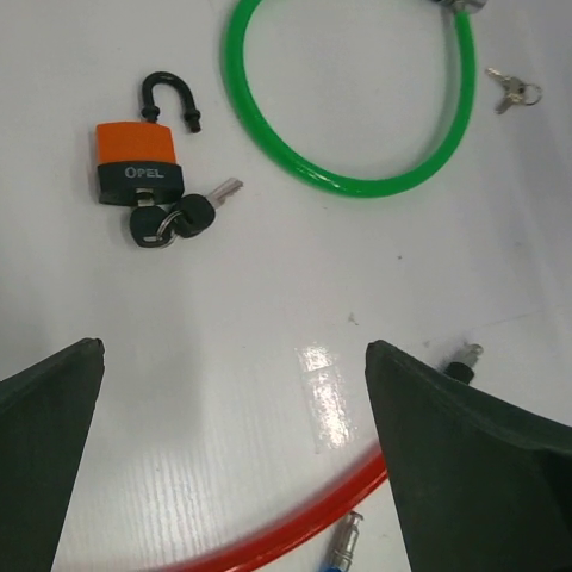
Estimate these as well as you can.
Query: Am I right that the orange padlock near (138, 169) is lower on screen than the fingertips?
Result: No.
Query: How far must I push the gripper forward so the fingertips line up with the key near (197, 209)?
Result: 12.4 cm.
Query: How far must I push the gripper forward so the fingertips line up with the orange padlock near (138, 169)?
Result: 12.4 cm.
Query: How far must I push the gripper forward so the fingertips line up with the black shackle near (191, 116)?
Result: 17.9 cm.
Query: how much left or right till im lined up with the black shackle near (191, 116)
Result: Left by 2.7 cm.
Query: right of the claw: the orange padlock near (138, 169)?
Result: No.
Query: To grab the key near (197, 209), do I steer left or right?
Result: Left.
